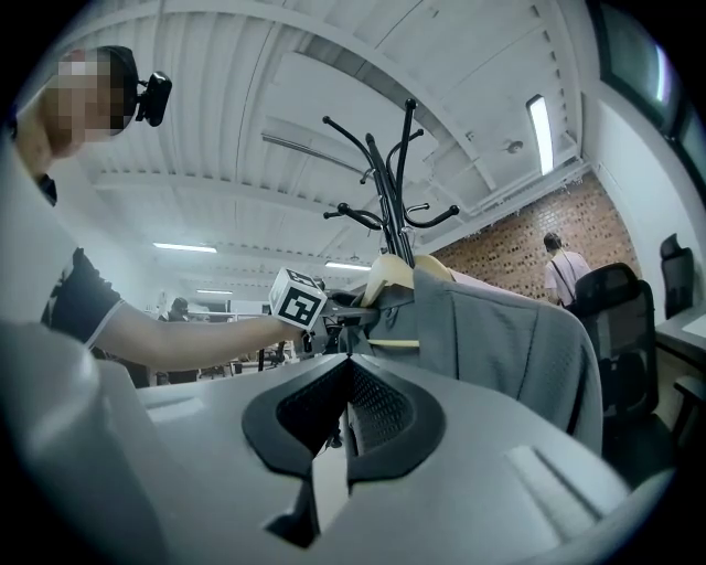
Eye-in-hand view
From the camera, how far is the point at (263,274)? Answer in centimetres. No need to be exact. About 414cm
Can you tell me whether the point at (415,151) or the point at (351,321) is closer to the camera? The point at (351,321)
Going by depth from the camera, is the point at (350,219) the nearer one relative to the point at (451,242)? Yes
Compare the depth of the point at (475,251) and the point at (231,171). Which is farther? The point at (475,251)
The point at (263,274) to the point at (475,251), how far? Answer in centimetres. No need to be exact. About 485cm
